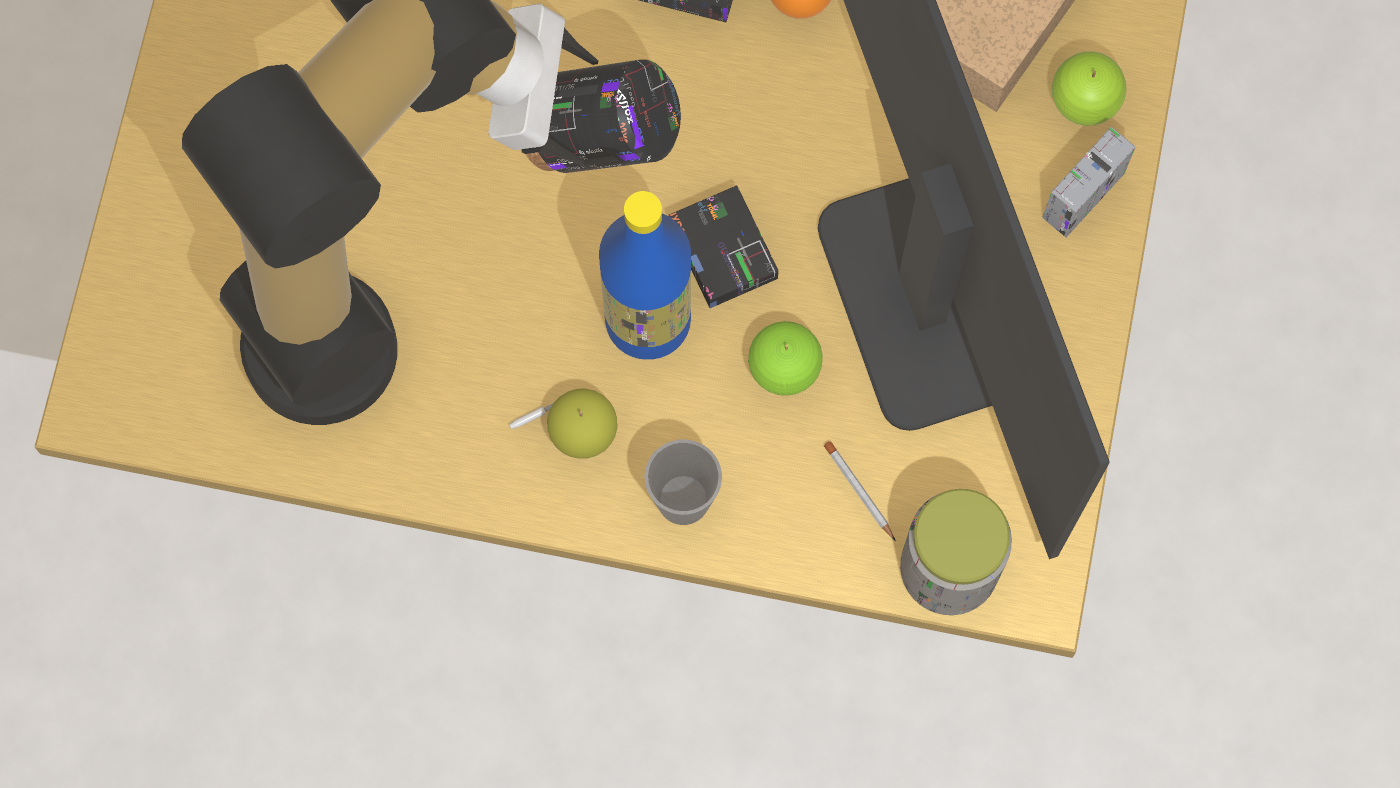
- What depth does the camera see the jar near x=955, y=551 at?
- 8 ft
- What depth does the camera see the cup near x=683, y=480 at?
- 9 ft
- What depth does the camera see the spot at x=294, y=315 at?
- 8 ft
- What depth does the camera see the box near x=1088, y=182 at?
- 9 ft
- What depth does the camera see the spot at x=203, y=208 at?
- 9 ft
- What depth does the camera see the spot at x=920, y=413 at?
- 9 ft
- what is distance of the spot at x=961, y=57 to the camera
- 9 ft
